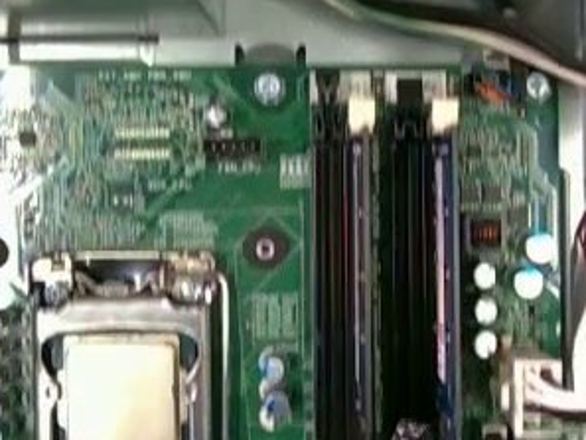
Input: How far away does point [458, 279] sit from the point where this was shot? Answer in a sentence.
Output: Point [458, 279] sits about 18.6 cm away.
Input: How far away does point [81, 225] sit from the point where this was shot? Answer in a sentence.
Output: Point [81, 225] sits about 21.4 cm away.
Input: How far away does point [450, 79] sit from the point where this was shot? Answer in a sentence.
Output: Point [450, 79] sits about 21.0 cm away.
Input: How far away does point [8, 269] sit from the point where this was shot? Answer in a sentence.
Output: Point [8, 269] sits about 21.4 cm away.
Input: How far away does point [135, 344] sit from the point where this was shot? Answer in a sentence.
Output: Point [135, 344] sits about 20.9 cm away.
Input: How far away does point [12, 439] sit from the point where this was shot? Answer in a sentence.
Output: Point [12, 439] sits about 21.6 cm away.
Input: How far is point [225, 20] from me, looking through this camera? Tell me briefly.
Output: 22.0 cm from the camera.
